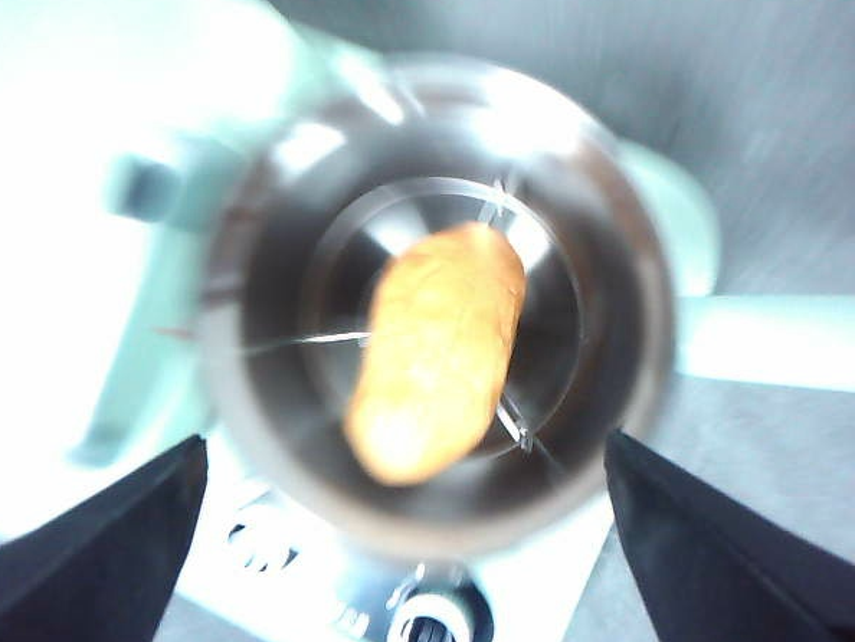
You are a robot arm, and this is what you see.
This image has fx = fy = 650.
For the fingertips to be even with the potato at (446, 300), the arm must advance 82 mm.
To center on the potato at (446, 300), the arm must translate right.
